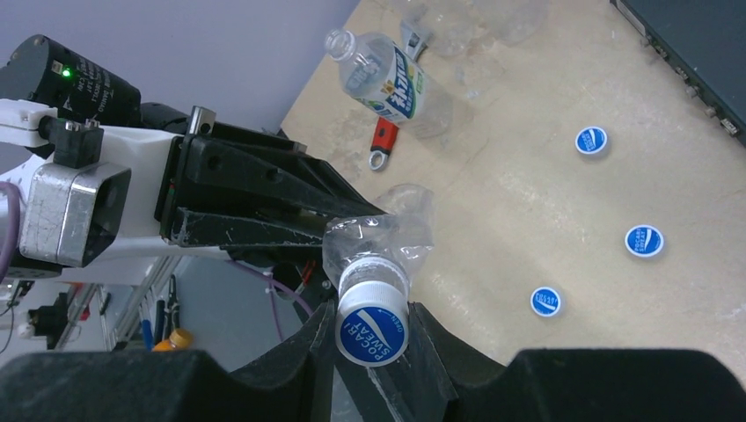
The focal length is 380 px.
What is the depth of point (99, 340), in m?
1.260
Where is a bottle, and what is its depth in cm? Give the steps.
Pixel: (384, 79)
Edge pixels: (366, 105), (409, 58)
Size in the image = sqrt((409 - 366)^2 + (105 - 58)^2) = 64 px
True size ≈ 7.0 cm
Distance = focal length * true size / size in the image = 380 * 7.0 / 64 = 41.6 cm
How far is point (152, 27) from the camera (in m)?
0.566
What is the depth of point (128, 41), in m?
0.561
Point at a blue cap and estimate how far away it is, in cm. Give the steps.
Pixel: (643, 241)
Edge pixels: (644, 225), (644, 257)
Size in the image = 257 - 225 = 32 px
True size ≈ 2.8 cm
Distance = focal length * true size / size in the image = 380 * 2.8 / 32 = 33.2 cm
